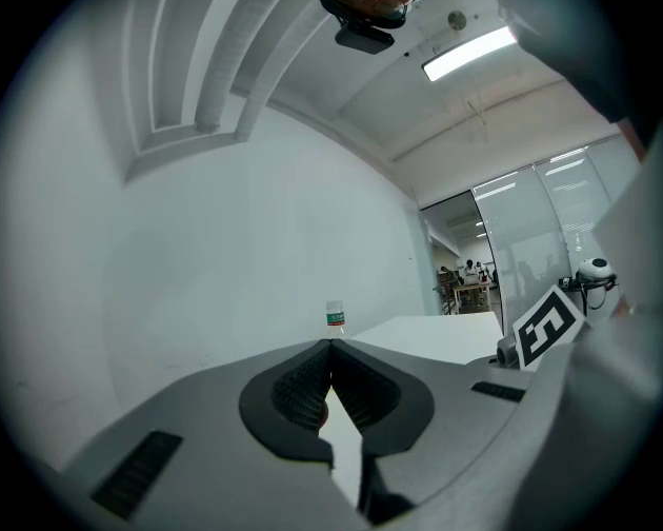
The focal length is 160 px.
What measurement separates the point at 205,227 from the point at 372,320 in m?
1.14

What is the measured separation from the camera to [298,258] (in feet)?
2.72

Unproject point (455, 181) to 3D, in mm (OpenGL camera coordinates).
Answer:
(2202, 1489, -2204)

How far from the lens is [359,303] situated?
3.455 feet

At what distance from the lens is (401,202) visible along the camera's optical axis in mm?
1993

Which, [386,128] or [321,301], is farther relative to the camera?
[386,128]

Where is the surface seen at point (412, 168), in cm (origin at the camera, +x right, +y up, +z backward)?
(156.1, 189.1, -259.8)

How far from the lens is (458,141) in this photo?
1.99m

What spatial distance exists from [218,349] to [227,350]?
0.125ft

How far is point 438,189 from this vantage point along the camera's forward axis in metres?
2.40

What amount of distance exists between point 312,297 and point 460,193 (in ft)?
10.07

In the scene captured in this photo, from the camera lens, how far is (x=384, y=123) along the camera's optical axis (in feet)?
6.59

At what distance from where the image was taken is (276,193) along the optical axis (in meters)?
0.82

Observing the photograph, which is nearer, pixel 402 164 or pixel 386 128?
pixel 386 128

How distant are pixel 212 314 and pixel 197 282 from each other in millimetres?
137

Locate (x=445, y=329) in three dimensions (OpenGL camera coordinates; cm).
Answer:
(51.1, -28.7, -59.5)

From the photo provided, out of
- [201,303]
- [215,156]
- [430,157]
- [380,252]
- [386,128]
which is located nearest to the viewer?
[201,303]

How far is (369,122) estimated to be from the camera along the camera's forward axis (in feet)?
6.49

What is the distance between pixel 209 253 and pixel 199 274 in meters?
0.10

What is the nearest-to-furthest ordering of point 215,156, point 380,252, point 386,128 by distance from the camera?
point 215,156 → point 380,252 → point 386,128

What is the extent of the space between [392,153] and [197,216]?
334.5 centimetres

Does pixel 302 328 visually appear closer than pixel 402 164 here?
Yes

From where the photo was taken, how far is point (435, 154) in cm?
230.1
